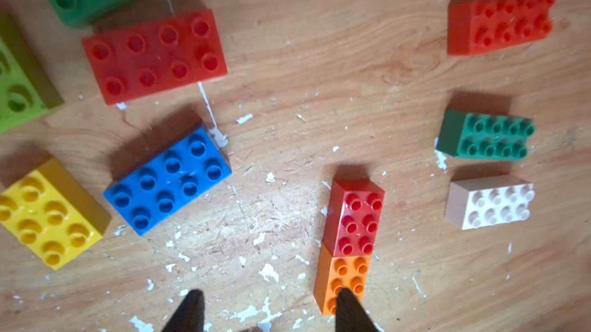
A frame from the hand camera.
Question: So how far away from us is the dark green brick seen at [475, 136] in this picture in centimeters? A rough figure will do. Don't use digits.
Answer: Twenty centimetres

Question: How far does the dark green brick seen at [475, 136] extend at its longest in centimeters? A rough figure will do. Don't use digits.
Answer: Six centimetres

